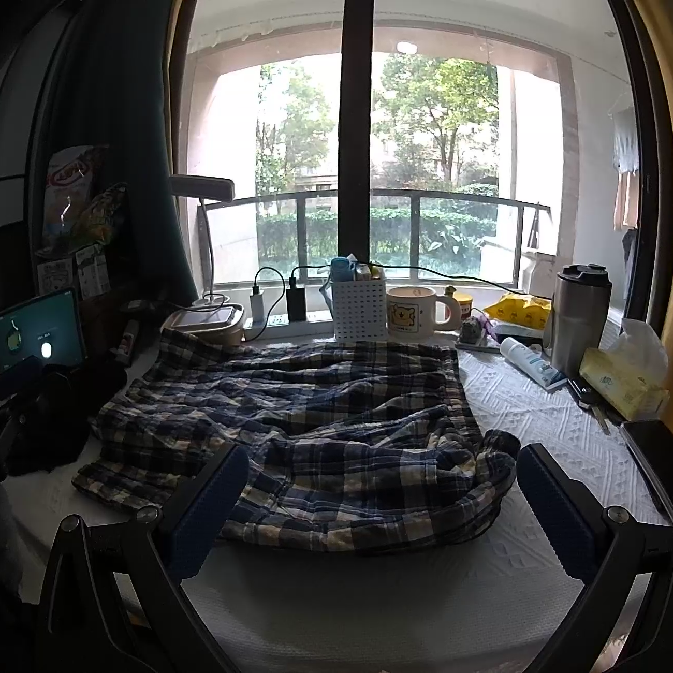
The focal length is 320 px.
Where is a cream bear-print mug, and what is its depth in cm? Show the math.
Location: (413, 313)
Opposite edges: (387, 311), (459, 311)
Size in pixels = 459 - 387 = 72 px
Real size ≈ 13.5 cm
Distance = focal length · real size / size in pixels = 320 · 13.5 / 72 = 60.0 cm
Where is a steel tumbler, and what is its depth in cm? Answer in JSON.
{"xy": [580, 321], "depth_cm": 37.3}
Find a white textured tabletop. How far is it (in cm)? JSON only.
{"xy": [532, 414], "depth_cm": 34.8}
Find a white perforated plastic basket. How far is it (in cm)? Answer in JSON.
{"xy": [360, 311], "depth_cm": 54.5}
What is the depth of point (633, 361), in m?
0.31
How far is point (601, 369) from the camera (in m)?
0.34
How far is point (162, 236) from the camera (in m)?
0.50
